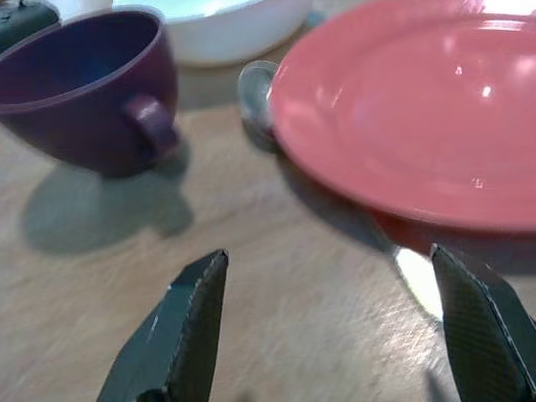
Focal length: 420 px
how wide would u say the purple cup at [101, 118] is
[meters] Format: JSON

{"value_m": 0.081}

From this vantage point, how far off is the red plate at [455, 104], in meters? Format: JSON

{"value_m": 0.217}

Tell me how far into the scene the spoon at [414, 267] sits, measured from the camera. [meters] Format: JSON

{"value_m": 0.158}

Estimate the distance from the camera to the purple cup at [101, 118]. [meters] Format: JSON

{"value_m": 0.188}

